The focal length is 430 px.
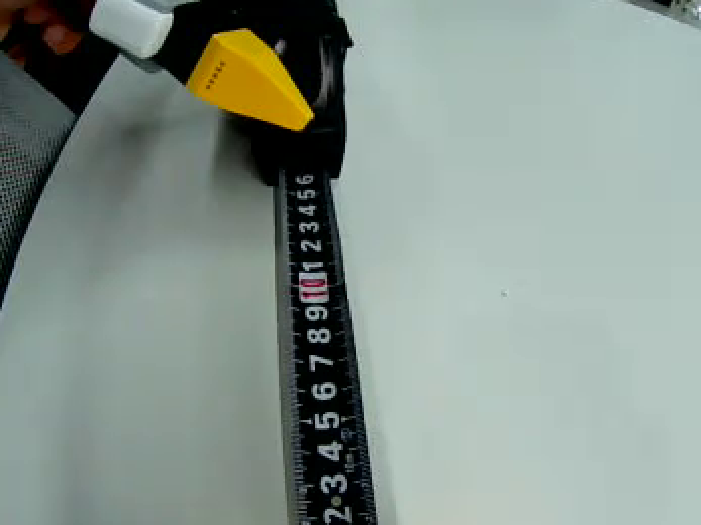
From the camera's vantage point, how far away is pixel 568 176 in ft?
0.691

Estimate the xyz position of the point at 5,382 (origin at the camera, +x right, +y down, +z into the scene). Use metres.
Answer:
(-0.162, 0.048, 0.146)

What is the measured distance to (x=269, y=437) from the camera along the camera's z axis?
135mm

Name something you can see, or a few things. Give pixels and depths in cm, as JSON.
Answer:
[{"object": "blade", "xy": [322, 352], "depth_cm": 13.1}]

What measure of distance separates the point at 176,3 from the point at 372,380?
16.5 centimetres

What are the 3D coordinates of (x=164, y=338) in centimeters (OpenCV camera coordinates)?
(-7.4, 2.8, 15.8)

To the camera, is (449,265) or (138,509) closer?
(138,509)

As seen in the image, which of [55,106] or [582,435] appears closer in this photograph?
[582,435]

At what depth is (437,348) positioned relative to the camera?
15.3 cm

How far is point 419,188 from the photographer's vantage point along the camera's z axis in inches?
7.92

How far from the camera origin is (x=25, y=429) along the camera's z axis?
0.439 feet

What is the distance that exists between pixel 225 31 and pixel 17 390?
17.7 cm

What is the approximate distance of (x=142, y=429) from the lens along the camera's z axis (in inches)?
5.35

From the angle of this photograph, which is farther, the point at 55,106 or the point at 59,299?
the point at 55,106

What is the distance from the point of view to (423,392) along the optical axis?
0.143 meters

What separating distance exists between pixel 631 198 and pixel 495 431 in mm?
162

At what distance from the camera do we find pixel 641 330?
6.15 inches

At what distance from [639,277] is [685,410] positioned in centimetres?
6.7
